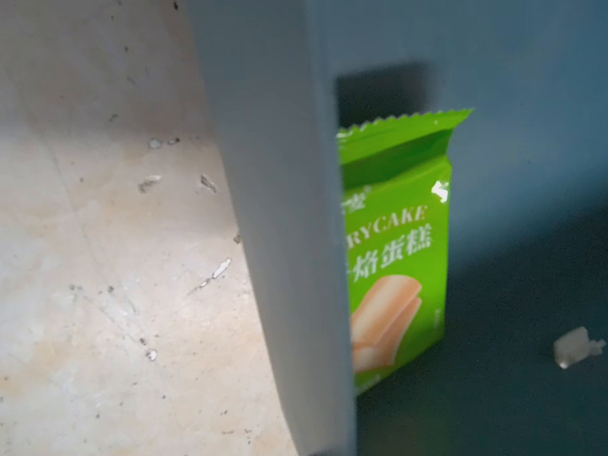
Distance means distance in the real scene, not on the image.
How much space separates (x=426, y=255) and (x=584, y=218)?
81 mm

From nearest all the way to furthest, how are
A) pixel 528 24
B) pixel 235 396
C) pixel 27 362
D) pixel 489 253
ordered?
1. pixel 528 24
2. pixel 489 253
3. pixel 27 362
4. pixel 235 396

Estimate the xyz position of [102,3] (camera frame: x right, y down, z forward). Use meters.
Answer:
(-0.062, -0.065, 0.138)

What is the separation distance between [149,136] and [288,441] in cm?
15.3

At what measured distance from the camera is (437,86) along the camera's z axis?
0.363 feet

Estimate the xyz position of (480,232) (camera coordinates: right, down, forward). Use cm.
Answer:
(5.5, 0.2, 13.6)

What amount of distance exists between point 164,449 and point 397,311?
14.1 cm

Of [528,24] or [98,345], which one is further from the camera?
[98,345]

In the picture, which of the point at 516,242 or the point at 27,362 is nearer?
the point at 516,242

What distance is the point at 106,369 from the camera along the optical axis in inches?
6.93

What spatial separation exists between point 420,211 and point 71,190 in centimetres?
11.7

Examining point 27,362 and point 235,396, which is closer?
point 27,362

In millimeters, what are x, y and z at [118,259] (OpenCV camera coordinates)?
(-67, 11, 165)

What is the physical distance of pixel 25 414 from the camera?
0.17 m

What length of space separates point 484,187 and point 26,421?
18.1 cm

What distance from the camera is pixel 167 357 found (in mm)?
184

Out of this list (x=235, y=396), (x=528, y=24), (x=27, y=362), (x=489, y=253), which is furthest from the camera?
(x=235, y=396)

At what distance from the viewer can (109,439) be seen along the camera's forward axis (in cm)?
18.6

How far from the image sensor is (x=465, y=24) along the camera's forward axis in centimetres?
10.7

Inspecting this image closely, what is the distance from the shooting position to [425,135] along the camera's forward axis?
0.313ft

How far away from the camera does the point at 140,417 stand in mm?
188

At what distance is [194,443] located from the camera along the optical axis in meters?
0.20

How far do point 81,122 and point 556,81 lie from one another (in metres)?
0.15
